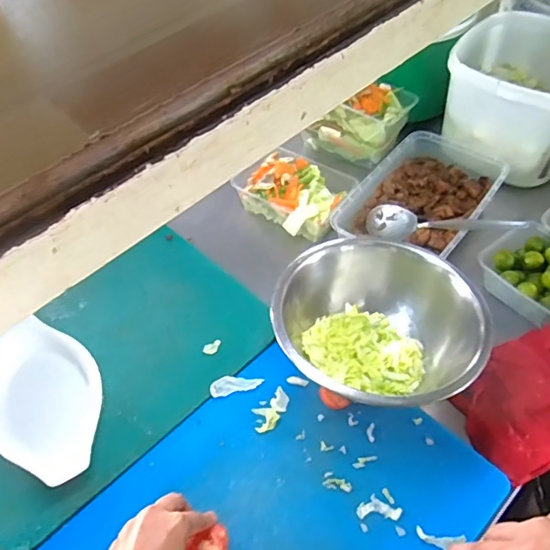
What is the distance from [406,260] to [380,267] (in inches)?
1.19

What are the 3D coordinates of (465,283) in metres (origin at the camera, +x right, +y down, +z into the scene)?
(0.220, 0.010, 0.617)

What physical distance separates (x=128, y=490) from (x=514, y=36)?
35.27 inches

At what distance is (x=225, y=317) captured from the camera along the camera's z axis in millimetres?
685

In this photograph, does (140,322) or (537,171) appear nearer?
(140,322)

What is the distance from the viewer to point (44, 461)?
560mm

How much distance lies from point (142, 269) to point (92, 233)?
0.60 meters

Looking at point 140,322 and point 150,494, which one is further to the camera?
point 140,322

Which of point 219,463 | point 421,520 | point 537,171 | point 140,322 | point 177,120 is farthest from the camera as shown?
point 537,171

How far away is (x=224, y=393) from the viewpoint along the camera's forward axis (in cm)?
62.6

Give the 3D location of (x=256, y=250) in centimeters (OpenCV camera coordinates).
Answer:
(-2.8, -3.9, 83.4)

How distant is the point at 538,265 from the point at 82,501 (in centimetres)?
61.5

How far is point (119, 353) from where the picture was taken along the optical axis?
659mm

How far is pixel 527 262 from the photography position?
706mm

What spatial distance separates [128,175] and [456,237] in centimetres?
61.3

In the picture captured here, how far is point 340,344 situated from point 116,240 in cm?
48.5

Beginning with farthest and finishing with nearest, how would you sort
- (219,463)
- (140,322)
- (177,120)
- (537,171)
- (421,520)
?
(537,171) > (140,322) > (219,463) > (421,520) > (177,120)

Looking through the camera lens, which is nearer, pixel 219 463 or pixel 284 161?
pixel 219 463

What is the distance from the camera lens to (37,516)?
54.4 cm

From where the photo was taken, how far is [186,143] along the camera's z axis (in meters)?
0.17

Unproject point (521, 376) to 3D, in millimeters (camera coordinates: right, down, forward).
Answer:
(291, 120, 632)

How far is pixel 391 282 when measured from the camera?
0.64 metres

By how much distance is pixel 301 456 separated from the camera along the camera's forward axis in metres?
0.58
